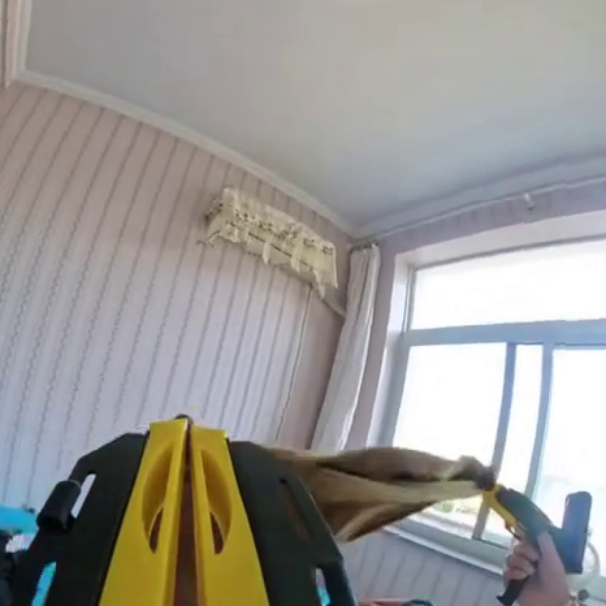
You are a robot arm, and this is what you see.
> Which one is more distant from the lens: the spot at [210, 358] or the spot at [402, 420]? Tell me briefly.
It's the spot at [402, 420].
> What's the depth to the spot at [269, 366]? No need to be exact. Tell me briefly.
About 2.8 m.
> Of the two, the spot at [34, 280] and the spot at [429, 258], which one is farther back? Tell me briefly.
It's the spot at [429, 258].
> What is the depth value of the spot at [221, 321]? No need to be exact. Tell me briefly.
Roughly 2.6 m.
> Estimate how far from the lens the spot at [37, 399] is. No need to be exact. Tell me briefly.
The depth is 1.7 m.
